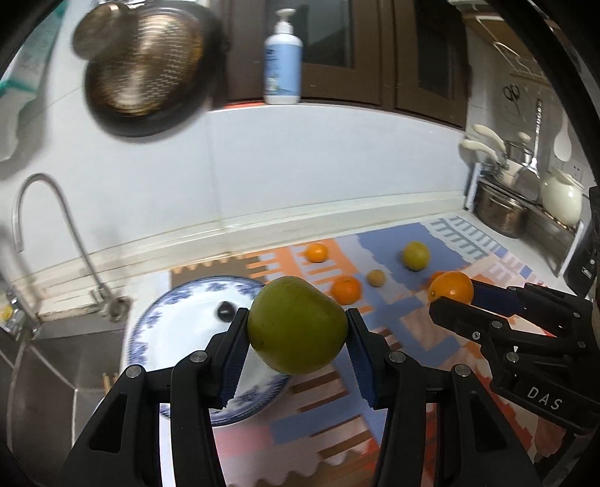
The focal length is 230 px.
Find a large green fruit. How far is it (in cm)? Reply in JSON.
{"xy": [296, 327], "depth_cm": 9.5}
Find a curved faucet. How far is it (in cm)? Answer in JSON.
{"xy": [113, 308], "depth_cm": 27.5}
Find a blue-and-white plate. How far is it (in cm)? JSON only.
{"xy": [180, 323], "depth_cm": 26.5}
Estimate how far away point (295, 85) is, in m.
0.302
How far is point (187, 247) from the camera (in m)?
0.366
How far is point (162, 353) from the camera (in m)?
0.225
